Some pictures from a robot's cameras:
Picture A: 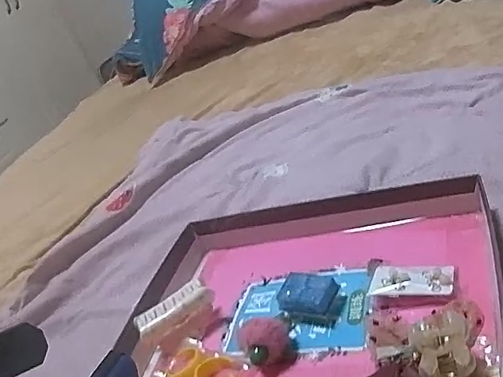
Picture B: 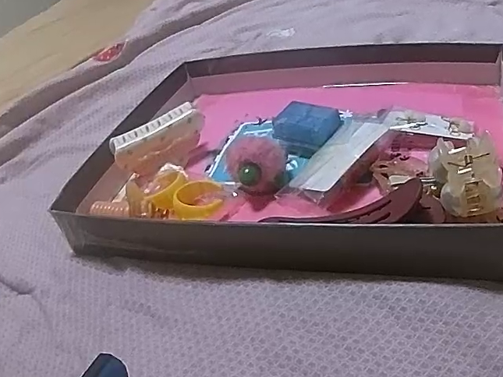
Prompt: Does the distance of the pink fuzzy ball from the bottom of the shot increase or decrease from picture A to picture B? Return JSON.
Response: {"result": "increase"}

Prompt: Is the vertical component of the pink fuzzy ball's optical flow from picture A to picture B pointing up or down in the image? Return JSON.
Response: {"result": "up"}

